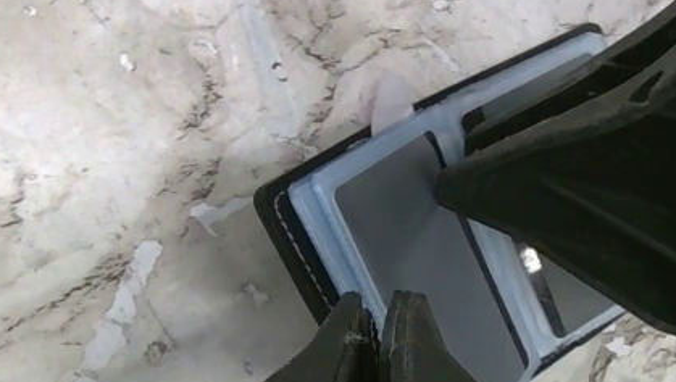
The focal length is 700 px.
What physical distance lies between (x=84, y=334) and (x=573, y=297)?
0.154 m

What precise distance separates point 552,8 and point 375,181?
0.104 metres

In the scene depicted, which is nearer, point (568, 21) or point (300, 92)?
point (300, 92)

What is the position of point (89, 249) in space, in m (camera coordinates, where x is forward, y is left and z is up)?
(0.181, 0.061, -0.015)

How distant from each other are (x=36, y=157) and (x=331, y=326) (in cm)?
9.5

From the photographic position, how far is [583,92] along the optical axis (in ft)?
0.590

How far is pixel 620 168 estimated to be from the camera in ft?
0.531

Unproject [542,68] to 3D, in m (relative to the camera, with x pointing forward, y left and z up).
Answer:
(0.229, -0.069, 0.041)

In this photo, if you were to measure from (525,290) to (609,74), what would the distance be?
0.275 feet

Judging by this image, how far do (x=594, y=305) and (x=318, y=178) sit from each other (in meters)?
0.120

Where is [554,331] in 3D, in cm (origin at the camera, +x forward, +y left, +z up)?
(23.3, -7.5, -4.8)

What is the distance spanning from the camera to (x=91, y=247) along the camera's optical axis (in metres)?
0.181

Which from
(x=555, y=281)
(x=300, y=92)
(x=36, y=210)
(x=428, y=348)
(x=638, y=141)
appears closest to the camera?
(x=428, y=348)

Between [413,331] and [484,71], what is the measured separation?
0.135m

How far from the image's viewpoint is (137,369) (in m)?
0.185

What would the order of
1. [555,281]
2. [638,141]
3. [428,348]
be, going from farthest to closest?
[555,281]
[638,141]
[428,348]

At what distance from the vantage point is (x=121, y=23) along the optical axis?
185mm

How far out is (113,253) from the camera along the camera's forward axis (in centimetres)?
18.3

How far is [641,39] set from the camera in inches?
6.57

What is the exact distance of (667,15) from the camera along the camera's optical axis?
167mm

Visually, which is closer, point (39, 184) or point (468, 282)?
point (39, 184)

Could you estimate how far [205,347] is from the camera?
19.2 centimetres
